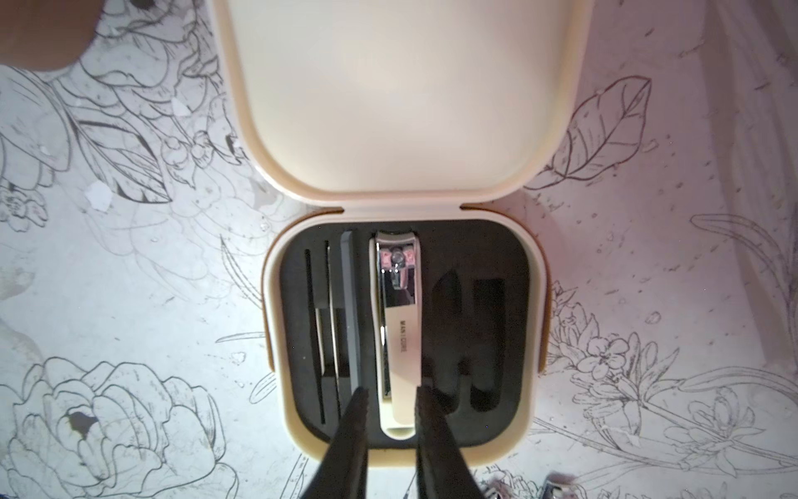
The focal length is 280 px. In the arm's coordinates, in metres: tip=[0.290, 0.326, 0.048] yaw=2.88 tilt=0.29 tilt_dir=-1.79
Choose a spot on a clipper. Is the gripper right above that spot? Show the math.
Clipper: pixel (395, 319)
Going straight down, the gripper lands at: (395, 368)
Offset right in the image ~ -0.001 m
Offset up in the image ~ 0.022 m
Image right, in the arm's axes = (cos(yaw), sin(yaw)) = (cos(2.88), sin(2.88)) = (-0.966, 0.259)
Image up, in the arm's axes = (-sin(yaw), cos(yaw)) = (-0.259, -0.966)
Move = offset right * image right + offset up * image up = -0.001 * (-0.966, 0.259) + 0.022 * (-0.259, -0.966) = (-0.005, -0.022) m
New position = tip + move = (0.290, 0.326) + (-0.005, -0.022) = (0.285, 0.304) m
Distance to move = sqrt((-0.005)**2 + (-0.022)**2) = 0.023 m
Lined up (within 0.02 m)? 0.023 >= 0.02, so no
